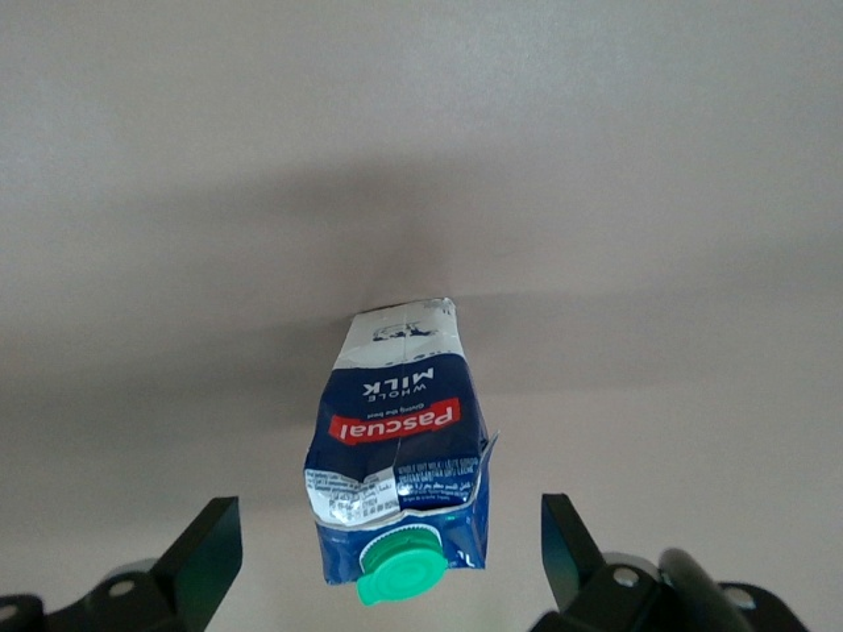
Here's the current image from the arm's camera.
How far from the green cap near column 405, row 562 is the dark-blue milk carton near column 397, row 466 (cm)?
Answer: 3.6 centimeters
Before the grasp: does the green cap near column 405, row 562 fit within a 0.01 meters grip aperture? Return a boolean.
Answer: false
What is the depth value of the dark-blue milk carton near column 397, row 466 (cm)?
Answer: 18.1 centimeters
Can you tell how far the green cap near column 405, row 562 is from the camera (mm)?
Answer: 184 millimeters
